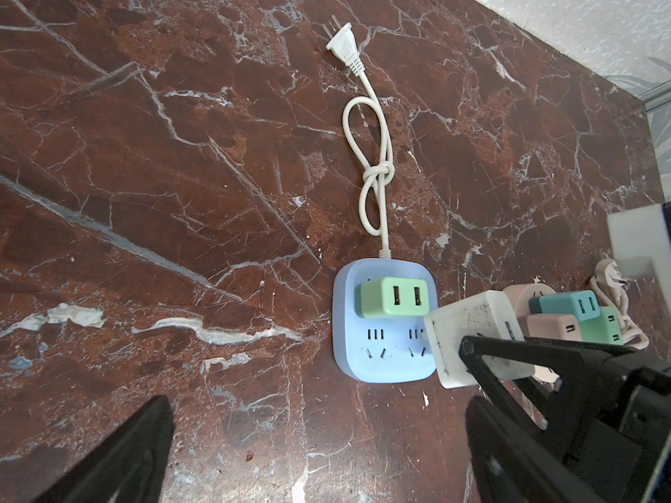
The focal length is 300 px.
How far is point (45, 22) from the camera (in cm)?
23.2
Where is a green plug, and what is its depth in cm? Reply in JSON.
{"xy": [392, 297], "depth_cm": 21.5}
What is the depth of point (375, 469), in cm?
26.4
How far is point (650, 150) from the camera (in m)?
0.60
